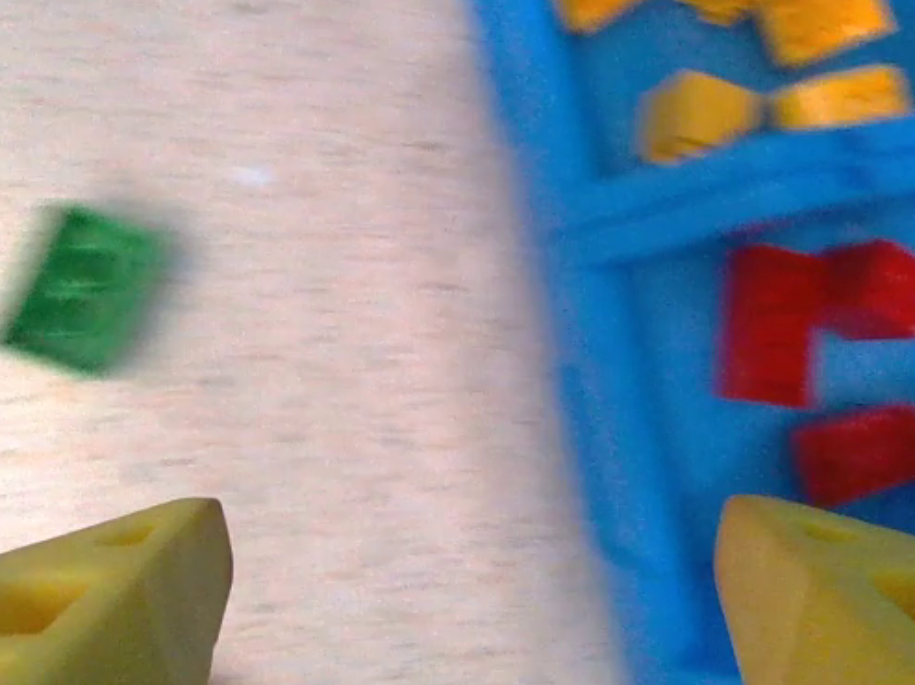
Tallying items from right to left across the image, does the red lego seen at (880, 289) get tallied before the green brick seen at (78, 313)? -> yes
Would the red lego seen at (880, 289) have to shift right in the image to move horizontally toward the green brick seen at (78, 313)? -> no
